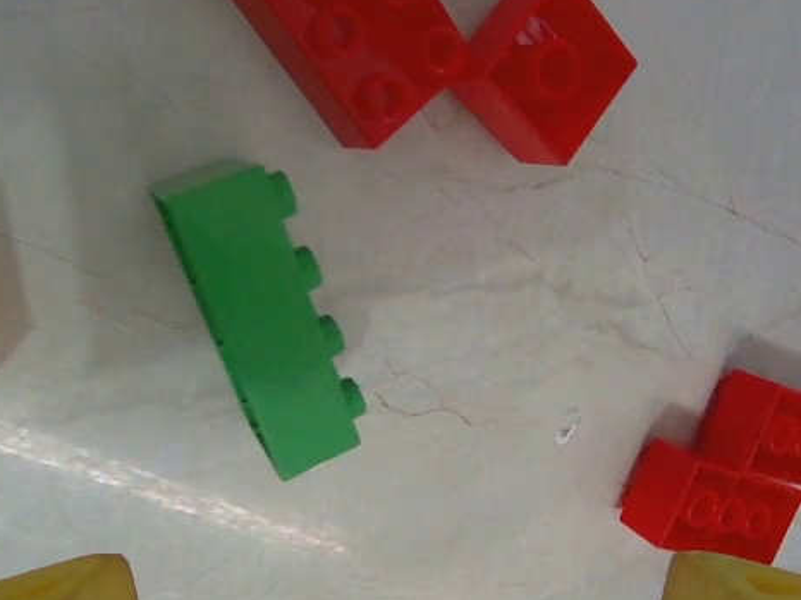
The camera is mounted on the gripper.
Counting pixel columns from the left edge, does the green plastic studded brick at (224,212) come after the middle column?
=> no
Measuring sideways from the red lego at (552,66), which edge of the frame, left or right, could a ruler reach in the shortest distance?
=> right
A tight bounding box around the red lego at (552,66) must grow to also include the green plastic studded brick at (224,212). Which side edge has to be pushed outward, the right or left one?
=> left
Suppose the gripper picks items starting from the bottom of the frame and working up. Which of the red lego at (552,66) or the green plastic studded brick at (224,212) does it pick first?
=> the green plastic studded brick
